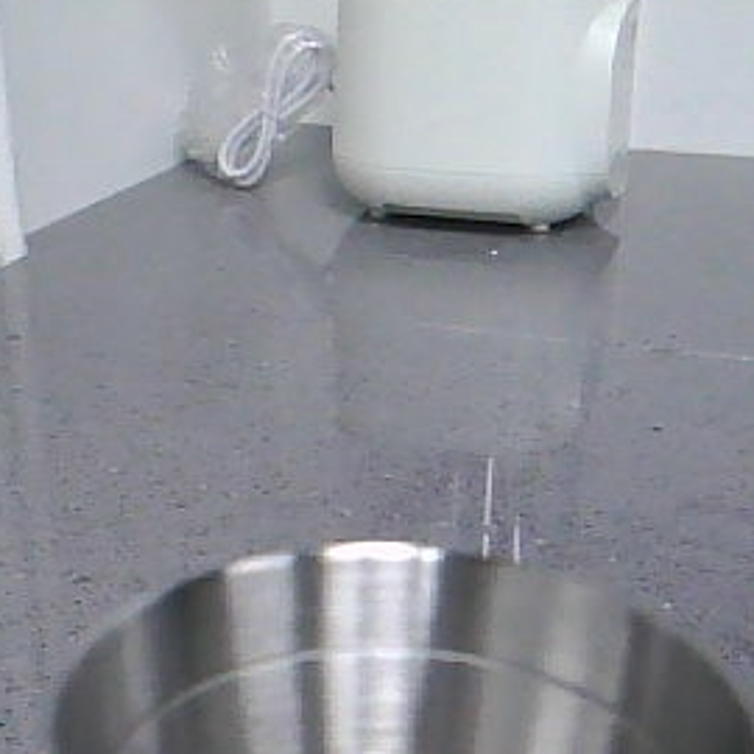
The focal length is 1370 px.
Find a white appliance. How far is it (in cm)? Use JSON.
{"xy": [487, 68], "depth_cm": 93.8}
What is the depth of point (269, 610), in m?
0.11
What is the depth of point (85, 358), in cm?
72.0
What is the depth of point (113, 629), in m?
0.10
